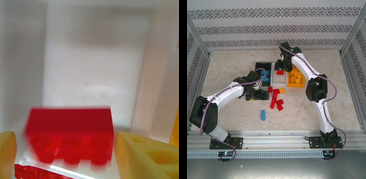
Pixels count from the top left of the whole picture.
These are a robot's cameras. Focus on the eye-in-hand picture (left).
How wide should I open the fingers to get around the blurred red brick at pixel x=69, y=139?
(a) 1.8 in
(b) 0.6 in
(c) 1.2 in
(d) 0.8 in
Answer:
a
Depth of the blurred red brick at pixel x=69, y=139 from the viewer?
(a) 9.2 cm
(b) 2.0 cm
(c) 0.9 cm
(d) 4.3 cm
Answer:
a
